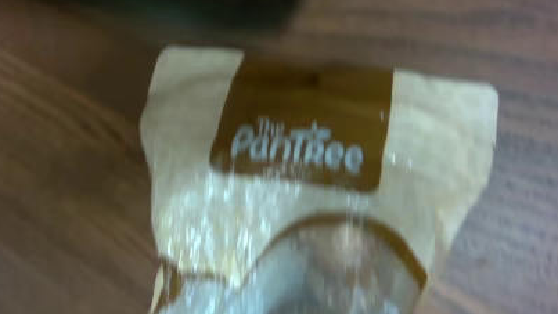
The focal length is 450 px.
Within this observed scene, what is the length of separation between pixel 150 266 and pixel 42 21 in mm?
162

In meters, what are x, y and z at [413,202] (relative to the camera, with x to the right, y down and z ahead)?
(0.052, 0.018, 0.182)

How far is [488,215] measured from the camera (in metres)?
0.20

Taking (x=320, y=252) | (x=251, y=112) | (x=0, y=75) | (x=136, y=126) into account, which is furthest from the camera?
(x=0, y=75)

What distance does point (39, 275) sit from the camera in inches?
9.00

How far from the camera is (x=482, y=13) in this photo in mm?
211

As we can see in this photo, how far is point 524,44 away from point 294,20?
101 millimetres

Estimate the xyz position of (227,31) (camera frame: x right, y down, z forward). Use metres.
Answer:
(-0.027, -0.065, 0.234)

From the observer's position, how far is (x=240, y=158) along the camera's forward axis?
190 mm

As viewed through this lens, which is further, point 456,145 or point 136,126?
point 136,126

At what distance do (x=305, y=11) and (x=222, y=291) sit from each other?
0.14 meters

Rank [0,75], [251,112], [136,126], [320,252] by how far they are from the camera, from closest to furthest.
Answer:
[320,252]
[251,112]
[136,126]
[0,75]

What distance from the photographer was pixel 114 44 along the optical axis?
24.6cm

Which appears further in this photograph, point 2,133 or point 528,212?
point 2,133

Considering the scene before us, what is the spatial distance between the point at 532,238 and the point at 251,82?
0.440ft

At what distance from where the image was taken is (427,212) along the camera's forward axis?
183 millimetres

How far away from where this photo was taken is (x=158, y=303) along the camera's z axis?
0.652 feet

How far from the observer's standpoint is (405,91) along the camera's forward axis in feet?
0.67

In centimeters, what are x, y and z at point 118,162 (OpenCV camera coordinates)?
(-8.6, 0.3, 23.2)

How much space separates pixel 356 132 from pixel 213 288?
0.09m

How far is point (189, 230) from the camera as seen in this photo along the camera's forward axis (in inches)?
7.59

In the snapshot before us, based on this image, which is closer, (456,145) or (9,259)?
(456,145)

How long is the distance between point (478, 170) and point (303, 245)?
0.08m
